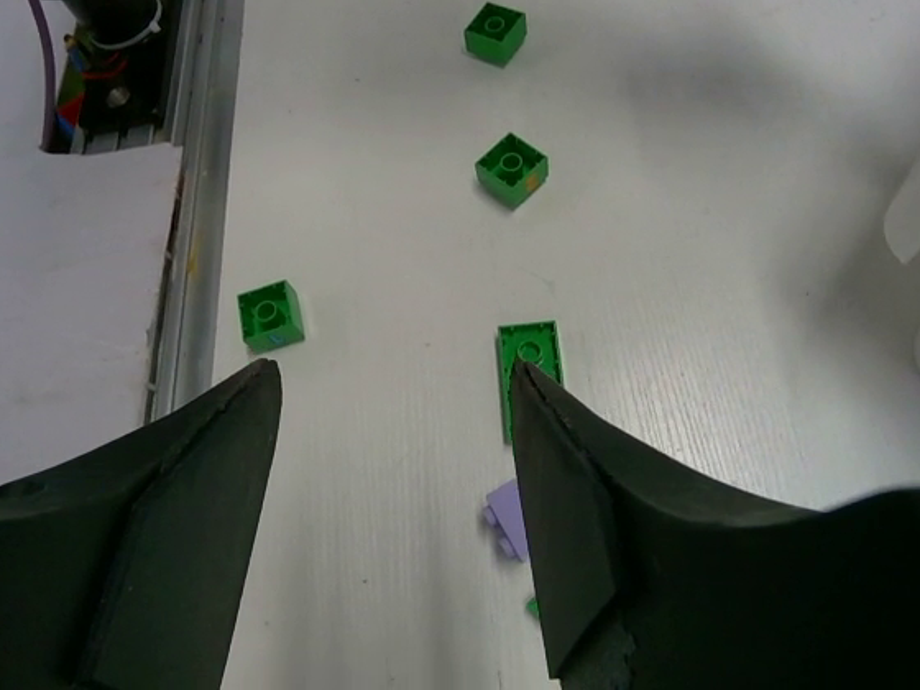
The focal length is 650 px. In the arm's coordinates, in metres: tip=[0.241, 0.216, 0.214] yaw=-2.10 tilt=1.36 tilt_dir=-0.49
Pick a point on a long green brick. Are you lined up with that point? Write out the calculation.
Long green brick: at (526, 340)
Spot straight below the gripper: (474, 514)
Error right in the image ≈ 0.031 m
Error up in the image ≈ 0.089 m
Image right, in the arm's axes = (cos(yaw), sin(yaw)) = (cos(-2.10), sin(-2.10)) = (-0.505, -0.863)
Image up, in the arm's axes = (-sin(yaw), cos(yaw)) = (0.863, -0.505)
Move = error right × image right + error up × image up = 0.031 × (-0.505, -0.863) + 0.089 × (0.863, -0.505) = (0.061, -0.072) m
Target = tip + move = (0.241, 0.216) + (0.061, -0.072) = (0.302, 0.144) m
Distance to move = √(0.061² + (-0.072)²) = 0.094 m
Lined up (within 0.02 m)? 0.094 ≥ 0.02, so no
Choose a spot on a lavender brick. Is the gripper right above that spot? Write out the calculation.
Lavender brick: at (506, 519)
Spot straight below the gripper: (474, 514)
Error right in the image ≈ 0.017 m
Error up in the image ≈ -0.007 m
Image right, in the arm's axes = (cos(yaw), sin(yaw)) = (cos(-2.10), sin(-2.10)) = (-0.505, -0.863)
Image up, in the arm's axes = (-sin(yaw), cos(yaw)) = (0.863, -0.505)
Move = error right × image right + error up × image up = 0.017 × (-0.505, -0.863) + (-0.007) × (0.863, -0.505) = (-0.015, -0.011) m
Target = tip + move = (0.241, 0.216) + (-0.015, -0.011) = (0.226, 0.205) m
Distance to move = √((-0.015)² + (-0.011)²) = 0.019 m
Lined up (within 0.02 m)? 0.019 < 0.02, so yes
